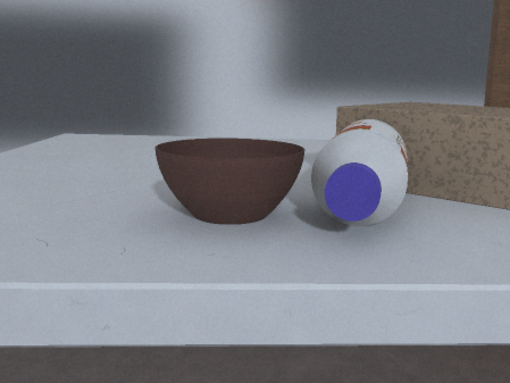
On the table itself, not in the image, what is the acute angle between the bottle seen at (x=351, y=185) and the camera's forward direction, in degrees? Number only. 15
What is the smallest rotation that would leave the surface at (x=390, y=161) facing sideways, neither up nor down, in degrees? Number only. 31
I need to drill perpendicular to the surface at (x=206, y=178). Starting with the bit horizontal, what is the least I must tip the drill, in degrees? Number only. 18
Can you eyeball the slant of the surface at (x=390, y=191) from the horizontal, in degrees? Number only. 83
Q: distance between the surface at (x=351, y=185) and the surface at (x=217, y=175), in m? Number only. 0.075
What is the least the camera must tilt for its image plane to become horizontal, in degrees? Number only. 77
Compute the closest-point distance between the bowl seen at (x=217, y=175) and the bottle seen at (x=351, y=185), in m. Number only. 0.007
